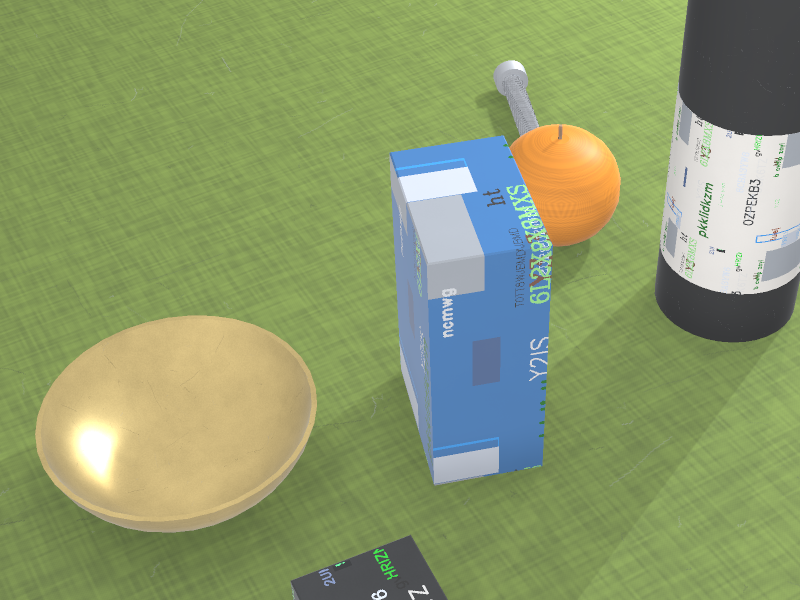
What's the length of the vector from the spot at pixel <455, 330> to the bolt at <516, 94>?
I get 0.375 meters.
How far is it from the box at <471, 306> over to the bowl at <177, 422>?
Best guess: 0.219 meters.
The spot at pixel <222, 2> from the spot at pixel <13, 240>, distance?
I get 0.335 meters.
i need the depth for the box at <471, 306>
Somewhere near 0.679 meters.
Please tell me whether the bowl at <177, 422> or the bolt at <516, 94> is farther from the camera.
The bolt, I'd say.
